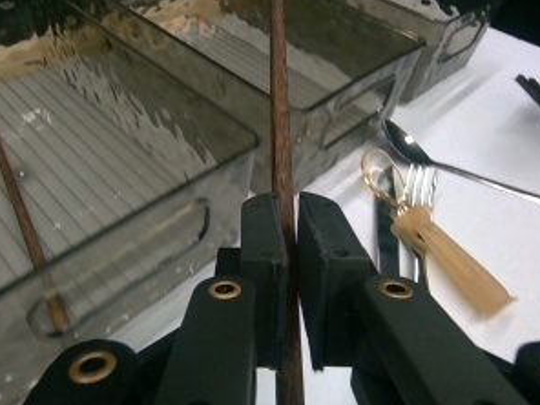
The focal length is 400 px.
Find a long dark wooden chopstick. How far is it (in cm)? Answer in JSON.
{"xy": [57, 312], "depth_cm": 14.8}
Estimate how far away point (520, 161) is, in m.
0.332
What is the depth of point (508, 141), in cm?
35.0
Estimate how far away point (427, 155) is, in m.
0.311
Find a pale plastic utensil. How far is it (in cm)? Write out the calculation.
Pixel: (415, 227)
Opposite edges: (361, 159), (495, 313)
Apparent size = sqrt((495 - 361)^2 + (313 - 159)^2) = 204 px
Real size: about 13.5 cm
Depth = focal length * real size / apparent size = 400 * 13.5 / 204 = 26.5 cm
